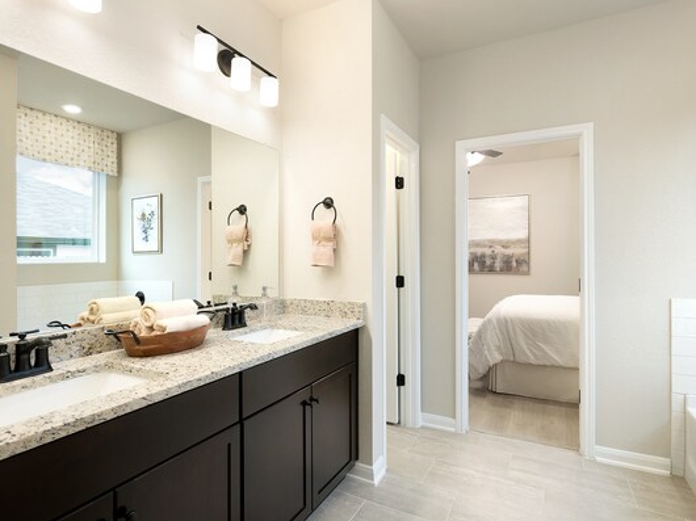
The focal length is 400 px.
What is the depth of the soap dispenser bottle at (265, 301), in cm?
236.5
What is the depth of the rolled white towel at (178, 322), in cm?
158.1
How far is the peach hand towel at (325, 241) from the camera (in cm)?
231.4
